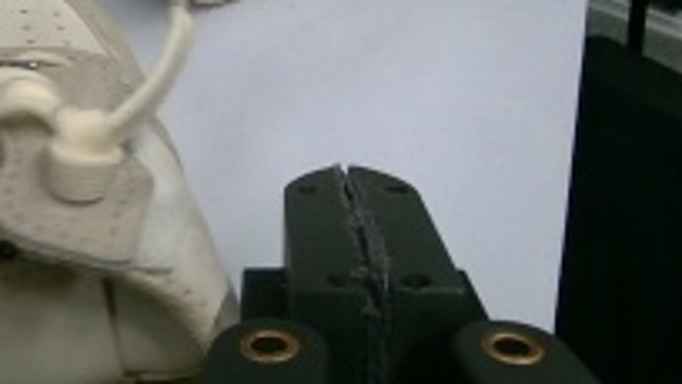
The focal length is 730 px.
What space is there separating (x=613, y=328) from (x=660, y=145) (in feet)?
0.27

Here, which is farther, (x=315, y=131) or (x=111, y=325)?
(x=315, y=131)

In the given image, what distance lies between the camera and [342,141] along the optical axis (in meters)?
0.19

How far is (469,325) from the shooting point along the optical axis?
7.8 cm

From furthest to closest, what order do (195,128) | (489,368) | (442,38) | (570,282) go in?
(570,282) → (442,38) → (195,128) → (489,368)

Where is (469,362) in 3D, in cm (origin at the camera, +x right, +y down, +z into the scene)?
(1.2, 1.6, 7.1)

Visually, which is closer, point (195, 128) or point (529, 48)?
point (195, 128)

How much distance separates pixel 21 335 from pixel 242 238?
0.223 ft

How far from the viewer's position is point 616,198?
0.31 metres

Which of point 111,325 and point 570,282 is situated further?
point 570,282

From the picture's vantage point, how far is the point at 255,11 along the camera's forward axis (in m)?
0.21

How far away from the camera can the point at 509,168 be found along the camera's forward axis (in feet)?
0.65

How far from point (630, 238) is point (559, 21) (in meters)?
0.11

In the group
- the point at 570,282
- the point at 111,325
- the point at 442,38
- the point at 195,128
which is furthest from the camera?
the point at 570,282

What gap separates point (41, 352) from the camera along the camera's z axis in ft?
0.36

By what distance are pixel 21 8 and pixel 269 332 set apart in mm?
94

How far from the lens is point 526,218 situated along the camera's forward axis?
0.19 metres

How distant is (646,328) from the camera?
28.9cm

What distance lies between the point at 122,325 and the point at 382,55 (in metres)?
0.14

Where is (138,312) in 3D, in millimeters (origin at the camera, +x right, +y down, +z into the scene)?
(-26, 16, 93)

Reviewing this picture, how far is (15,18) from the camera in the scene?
13.3 centimetres

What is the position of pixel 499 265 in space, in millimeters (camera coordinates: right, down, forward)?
(38, 18, 180)
